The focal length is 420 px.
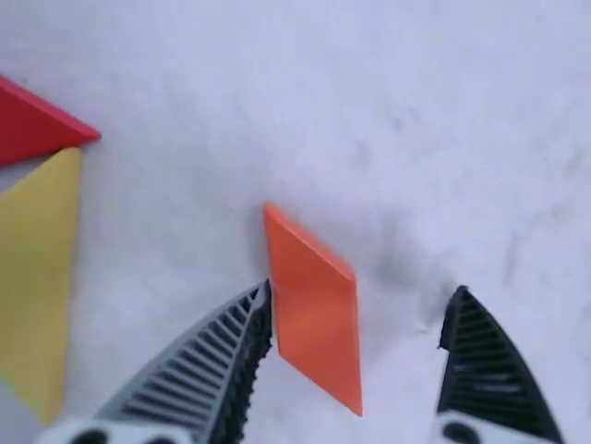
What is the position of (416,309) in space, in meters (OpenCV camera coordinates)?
(0.038, 0.027, 0.132)

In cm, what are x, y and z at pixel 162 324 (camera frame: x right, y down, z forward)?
(-4.4, 3.4, 13.8)

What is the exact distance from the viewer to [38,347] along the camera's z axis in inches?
5.30

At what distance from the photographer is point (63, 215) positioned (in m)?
0.123

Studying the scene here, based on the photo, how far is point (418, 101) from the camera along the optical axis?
11.6cm

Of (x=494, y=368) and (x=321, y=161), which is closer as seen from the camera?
(x=494, y=368)

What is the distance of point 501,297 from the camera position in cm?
12.9

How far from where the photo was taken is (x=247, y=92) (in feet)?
0.387

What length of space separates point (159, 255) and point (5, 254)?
46 mm

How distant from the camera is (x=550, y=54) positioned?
4.40 inches

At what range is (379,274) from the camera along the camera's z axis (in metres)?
0.129

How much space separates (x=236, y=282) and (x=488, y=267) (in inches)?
3.05

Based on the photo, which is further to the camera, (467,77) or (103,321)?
(103,321)

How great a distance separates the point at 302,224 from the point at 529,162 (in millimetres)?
67

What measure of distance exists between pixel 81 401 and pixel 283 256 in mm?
94

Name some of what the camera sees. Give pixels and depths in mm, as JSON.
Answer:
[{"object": "red triangle", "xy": [41, 125], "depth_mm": 115}, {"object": "orange parallelogram", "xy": [314, 311], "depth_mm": 126}]

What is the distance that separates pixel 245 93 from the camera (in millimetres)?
118
